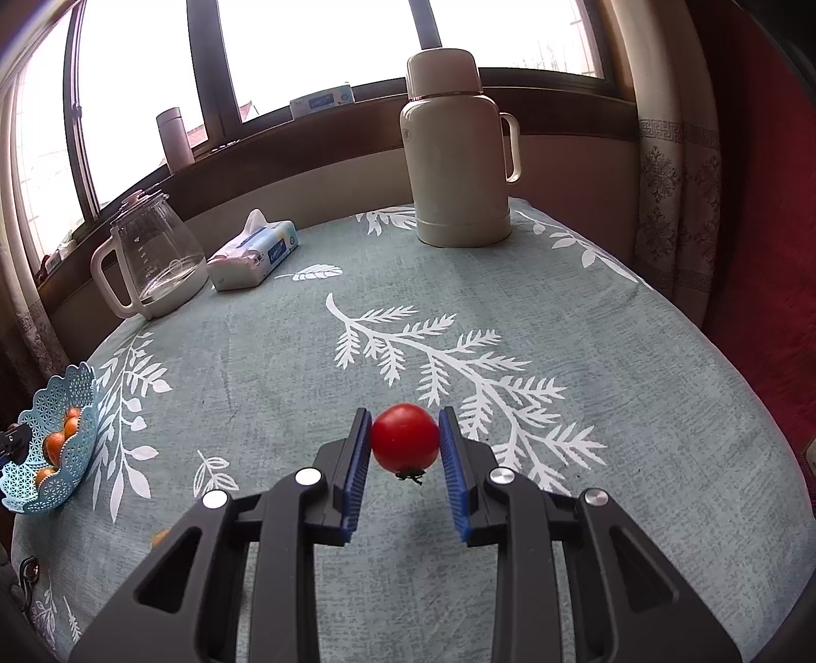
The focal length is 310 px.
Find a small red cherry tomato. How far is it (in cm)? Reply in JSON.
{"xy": [403, 433], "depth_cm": 10.9}
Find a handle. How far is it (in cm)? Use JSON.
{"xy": [511, 120], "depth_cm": 31.5}
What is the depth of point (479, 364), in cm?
19.9
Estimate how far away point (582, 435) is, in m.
0.144
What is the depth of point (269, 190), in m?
0.549
